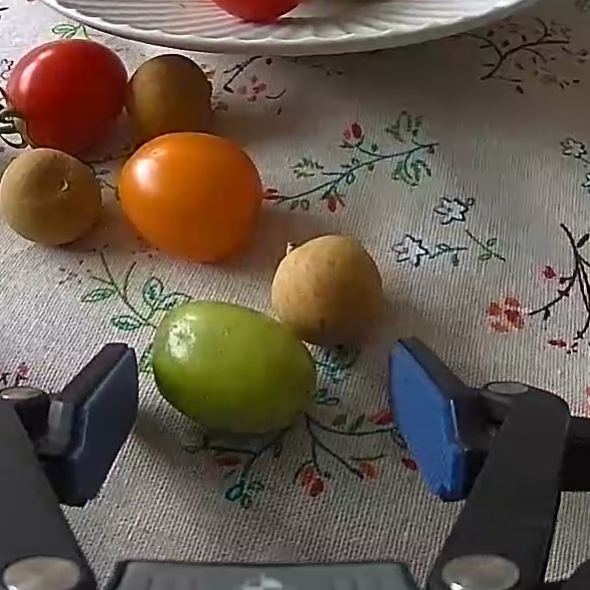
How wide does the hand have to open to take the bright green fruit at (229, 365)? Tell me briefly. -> 3.4 centimeters
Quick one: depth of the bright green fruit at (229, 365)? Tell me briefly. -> Close to 14.3 centimeters.
